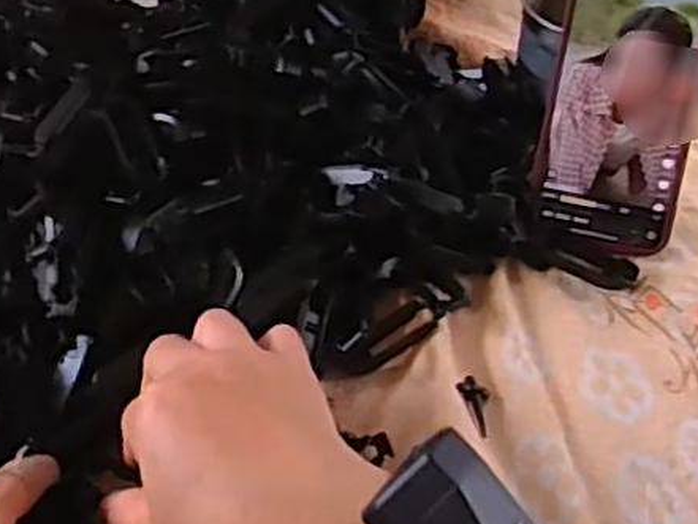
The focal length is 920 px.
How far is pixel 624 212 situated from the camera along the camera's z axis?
0.491 meters

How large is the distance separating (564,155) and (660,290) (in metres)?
0.087

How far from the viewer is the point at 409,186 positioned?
1.520 feet

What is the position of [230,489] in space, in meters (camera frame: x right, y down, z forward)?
(-0.038, 0.073, 0.316)

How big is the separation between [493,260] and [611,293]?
0.064 metres

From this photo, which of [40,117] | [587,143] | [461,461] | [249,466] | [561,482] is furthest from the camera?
[587,143]

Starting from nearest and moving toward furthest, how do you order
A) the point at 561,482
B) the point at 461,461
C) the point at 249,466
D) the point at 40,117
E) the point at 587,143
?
the point at 461,461 < the point at 249,466 < the point at 561,482 < the point at 40,117 < the point at 587,143

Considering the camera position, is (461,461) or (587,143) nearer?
(461,461)

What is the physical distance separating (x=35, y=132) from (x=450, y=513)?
10.99 inches

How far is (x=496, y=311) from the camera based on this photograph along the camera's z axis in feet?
1.523

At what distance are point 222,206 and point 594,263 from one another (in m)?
0.198

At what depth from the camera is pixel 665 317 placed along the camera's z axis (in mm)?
464

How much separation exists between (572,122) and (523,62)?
0.255ft

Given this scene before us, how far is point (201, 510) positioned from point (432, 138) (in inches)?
9.51

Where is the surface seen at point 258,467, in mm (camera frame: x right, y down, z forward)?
(-29, 66, 316)

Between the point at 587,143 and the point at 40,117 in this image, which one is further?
the point at 587,143

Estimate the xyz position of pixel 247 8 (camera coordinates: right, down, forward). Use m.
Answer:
(-0.060, -0.150, 0.536)

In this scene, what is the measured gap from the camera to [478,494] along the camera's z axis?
0.270m

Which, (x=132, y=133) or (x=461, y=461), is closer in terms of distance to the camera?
(x=461, y=461)

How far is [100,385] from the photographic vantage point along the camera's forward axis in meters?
0.413

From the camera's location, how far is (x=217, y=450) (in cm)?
32.2

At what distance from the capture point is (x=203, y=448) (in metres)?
0.324

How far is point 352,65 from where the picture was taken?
1.626 ft
